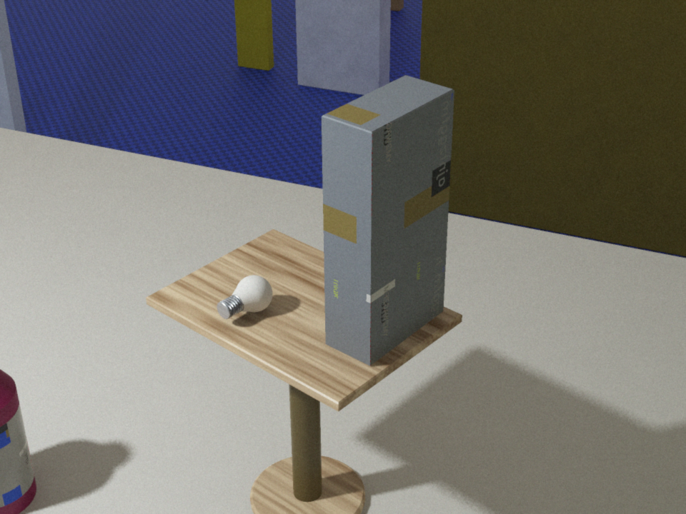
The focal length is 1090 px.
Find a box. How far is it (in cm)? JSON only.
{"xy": [385, 215], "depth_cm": 69.8}
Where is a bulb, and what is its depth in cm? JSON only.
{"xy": [246, 297], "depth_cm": 78.6}
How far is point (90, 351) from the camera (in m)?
1.09
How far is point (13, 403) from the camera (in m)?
0.86
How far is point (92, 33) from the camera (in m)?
3.91
